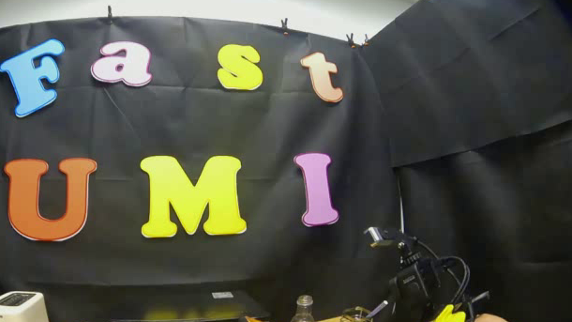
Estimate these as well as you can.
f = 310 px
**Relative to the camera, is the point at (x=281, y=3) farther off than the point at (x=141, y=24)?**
Yes.

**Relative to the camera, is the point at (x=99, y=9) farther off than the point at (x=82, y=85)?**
Yes.

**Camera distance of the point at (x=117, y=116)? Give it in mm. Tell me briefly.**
Approximately 870mm.

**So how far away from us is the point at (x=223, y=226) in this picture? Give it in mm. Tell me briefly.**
915mm.

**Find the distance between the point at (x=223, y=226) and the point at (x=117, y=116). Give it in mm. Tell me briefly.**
The distance is about 546mm.

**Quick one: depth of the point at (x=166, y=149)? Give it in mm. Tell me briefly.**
Estimated at 921mm.

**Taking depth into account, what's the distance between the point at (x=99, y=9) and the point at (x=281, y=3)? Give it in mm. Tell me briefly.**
That's roughly 983mm.

